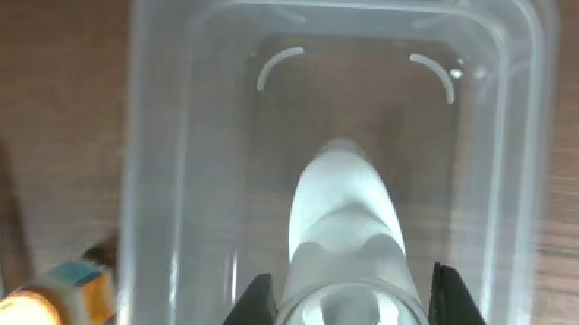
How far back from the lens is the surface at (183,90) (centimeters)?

18.8 cm.

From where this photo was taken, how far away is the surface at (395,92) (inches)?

Looks like 9.4 in.

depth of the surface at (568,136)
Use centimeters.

Maybe 22.3 cm.

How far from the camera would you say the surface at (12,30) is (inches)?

Estimated at 11.1 in.

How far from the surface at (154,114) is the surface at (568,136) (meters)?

It's about 0.191 m.

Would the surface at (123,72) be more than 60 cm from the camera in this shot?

No.

